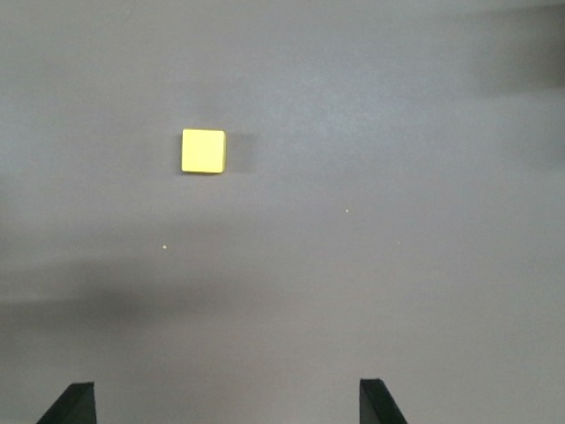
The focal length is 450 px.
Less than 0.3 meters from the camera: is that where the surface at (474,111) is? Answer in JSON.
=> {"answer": false}
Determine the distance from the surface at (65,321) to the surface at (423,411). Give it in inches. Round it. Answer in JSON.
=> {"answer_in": 20}
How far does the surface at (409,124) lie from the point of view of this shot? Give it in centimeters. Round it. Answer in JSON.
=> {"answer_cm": 59}
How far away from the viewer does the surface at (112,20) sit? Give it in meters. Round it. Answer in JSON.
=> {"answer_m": 0.56}
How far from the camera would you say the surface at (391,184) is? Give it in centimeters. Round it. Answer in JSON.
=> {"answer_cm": 60}
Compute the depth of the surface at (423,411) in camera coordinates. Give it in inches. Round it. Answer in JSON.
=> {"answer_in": 25}
